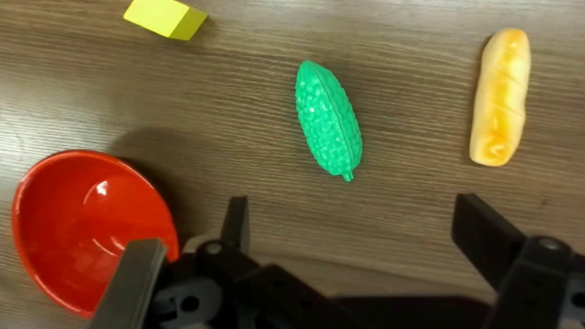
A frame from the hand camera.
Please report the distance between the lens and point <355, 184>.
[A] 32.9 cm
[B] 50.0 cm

A

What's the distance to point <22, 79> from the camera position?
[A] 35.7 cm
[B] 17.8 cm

A

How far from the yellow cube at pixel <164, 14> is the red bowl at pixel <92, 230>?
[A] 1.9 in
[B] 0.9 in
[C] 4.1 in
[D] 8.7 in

D

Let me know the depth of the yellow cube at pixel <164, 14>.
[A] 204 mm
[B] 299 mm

B

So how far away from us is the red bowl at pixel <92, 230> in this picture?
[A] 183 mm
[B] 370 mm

B

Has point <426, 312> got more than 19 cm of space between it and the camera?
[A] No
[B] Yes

A

